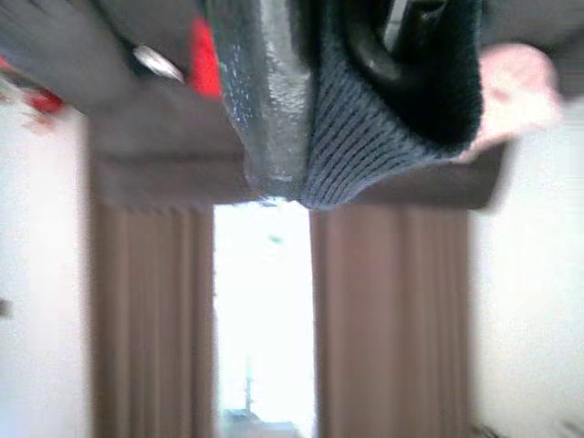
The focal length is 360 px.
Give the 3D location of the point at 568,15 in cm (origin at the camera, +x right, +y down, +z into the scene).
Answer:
(71.9, -54.3, 94.7)

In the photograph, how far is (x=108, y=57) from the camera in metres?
0.972

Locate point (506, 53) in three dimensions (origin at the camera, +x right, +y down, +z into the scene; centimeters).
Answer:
(61.1, -48.8, 103.3)

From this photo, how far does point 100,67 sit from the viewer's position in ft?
3.211

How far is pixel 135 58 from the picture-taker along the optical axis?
3.581 ft

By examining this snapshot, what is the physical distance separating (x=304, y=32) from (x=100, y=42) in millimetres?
1068

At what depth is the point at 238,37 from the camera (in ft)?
0.284

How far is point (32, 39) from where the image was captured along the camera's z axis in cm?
85.2

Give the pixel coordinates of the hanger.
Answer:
[383,59]

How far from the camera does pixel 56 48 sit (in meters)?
0.882

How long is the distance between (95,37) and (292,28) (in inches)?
41.58

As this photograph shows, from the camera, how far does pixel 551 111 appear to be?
111.2cm

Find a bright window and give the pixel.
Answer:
(260, 309)

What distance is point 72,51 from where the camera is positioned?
89.9 cm
